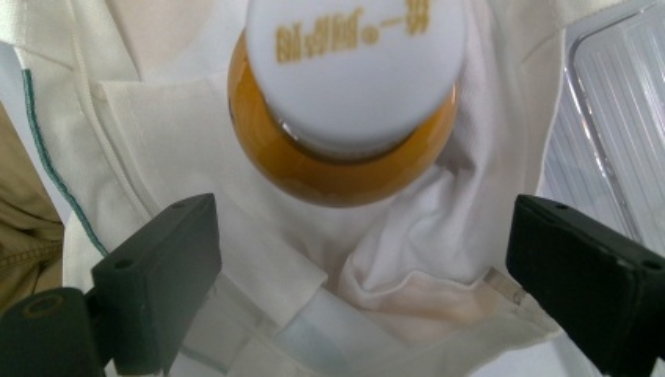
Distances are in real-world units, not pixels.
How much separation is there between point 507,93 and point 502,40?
0.082 feet

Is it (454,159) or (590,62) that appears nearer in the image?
(454,159)

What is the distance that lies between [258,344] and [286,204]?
8.6 centimetres

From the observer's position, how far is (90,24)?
161 mm

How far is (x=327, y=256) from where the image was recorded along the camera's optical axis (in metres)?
0.213

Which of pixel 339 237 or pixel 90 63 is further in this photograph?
pixel 339 237

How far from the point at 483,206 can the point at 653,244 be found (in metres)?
0.154

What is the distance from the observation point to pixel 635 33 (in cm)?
20.3

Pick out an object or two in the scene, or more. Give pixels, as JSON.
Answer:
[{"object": "bottle", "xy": [345, 101]}]

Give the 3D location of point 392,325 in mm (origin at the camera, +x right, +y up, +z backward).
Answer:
(32, -73, -180)

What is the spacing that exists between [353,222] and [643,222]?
185 millimetres

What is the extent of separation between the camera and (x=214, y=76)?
0.666 ft

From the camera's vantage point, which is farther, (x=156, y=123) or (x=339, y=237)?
(x=339, y=237)

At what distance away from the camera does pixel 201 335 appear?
0.137 m

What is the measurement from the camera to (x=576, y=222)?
77mm

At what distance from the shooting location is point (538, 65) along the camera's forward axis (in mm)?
135

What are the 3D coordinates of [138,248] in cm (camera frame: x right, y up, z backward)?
(-3.8, -1.2, -6.7)

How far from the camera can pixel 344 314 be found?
17.0 cm
